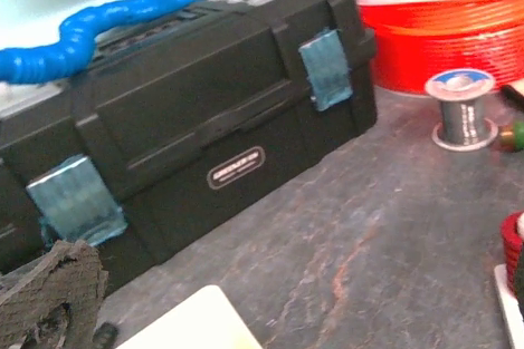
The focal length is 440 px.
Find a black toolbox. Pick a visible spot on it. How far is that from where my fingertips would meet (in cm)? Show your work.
Where the fingertips would meet: pixel (312, 284), depth ≈ 9.5 cm
Black toolbox: pixel (202, 107), depth ≈ 38.7 cm
Ahead = object depth - fingertip depth = 38.7 - 9.5 = 29.2 cm
Right of the fingertips ≈ -9.6 cm
Down from the fingertips ≈ -5.5 cm
Total distance = √(ahead² + right² + down²) = √(29.2² + (-9.6)² + (-5.5)²) = 31.2 cm
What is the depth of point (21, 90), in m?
0.376
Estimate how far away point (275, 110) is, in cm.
42.4
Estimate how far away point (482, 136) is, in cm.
45.2
